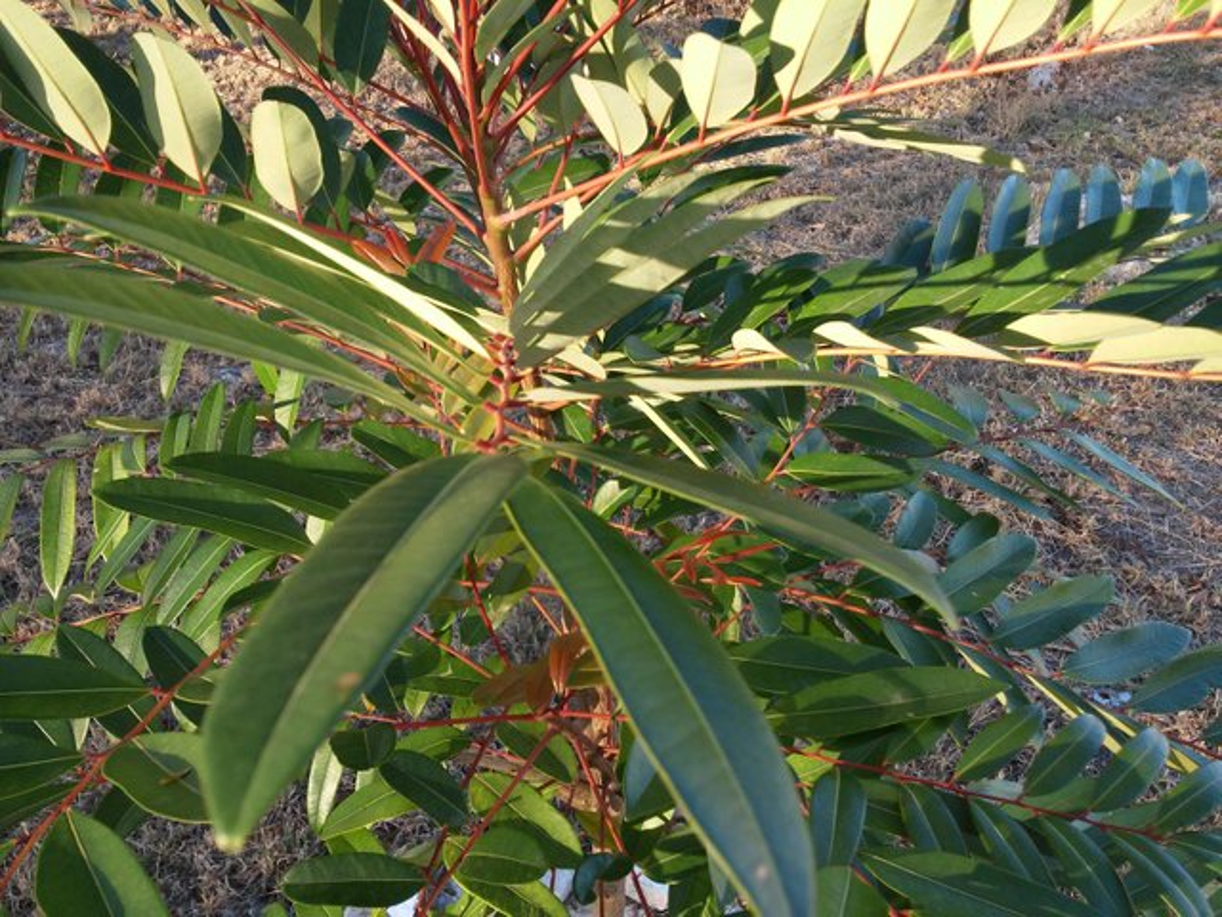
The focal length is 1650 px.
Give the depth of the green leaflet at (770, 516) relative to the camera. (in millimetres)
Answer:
~451 millimetres.
